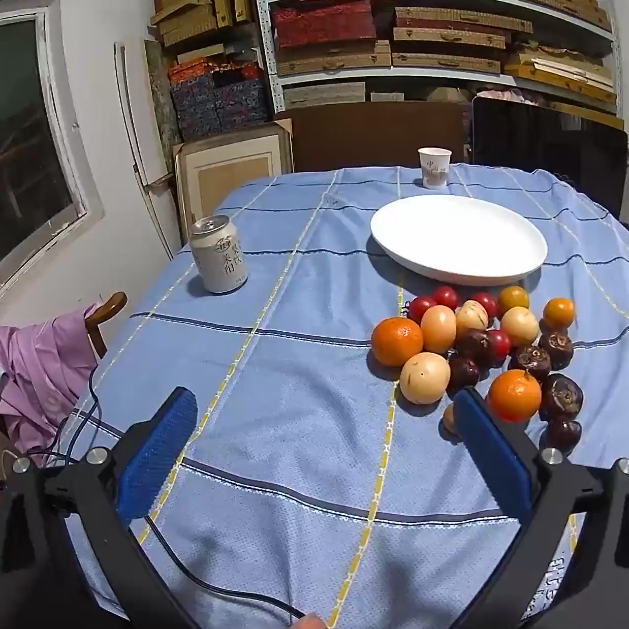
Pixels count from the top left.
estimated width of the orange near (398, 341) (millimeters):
45
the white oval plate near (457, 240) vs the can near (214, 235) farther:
white oval plate
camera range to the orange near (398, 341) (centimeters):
25.6
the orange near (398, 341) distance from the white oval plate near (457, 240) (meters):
0.254
